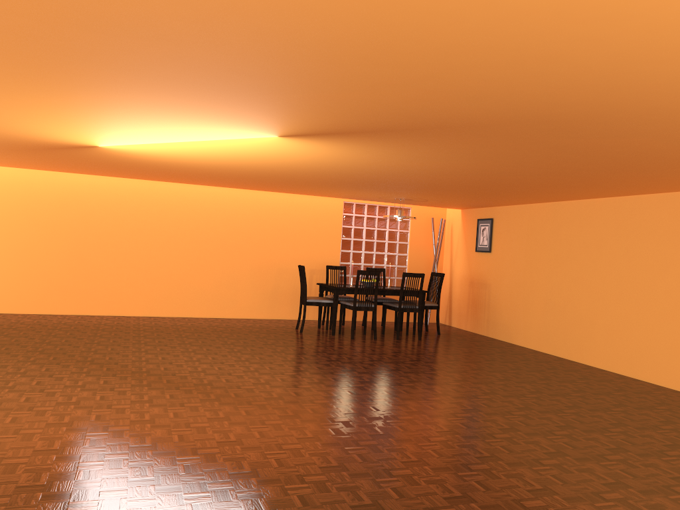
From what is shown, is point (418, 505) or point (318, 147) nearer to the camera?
point (418, 505)

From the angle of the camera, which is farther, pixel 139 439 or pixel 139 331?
pixel 139 331

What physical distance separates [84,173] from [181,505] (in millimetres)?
5493

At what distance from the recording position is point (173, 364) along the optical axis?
4.82 meters

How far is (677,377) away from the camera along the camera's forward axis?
16.6 feet

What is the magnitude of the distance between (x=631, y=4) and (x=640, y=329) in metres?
4.59

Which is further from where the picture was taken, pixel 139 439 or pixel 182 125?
pixel 182 125

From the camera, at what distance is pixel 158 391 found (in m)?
3.93

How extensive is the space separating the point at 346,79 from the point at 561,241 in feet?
15.8

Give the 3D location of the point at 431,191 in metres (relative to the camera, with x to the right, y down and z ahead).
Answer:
(1.00, -0.69, 6.40)

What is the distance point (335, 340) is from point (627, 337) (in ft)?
9.69

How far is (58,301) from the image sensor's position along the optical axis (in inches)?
286

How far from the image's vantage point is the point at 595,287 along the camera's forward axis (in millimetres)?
6006

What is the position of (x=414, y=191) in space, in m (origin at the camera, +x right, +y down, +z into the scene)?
(0.83, -0.70, 6.51)

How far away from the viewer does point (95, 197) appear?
736 centimetres

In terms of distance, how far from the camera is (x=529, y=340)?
695 centimetres

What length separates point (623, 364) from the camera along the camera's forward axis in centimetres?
560

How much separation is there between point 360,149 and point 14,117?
7.20 feet

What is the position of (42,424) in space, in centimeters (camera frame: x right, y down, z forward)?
(-158, 90, 312)

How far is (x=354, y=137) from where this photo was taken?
360 centimetres

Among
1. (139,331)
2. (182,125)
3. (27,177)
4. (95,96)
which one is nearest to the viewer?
(95,96)

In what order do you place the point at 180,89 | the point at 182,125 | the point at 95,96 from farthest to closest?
1. the point at 182,125
2. the point at 95,96
3. the point at 180,89

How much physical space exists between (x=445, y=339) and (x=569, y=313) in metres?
1.53
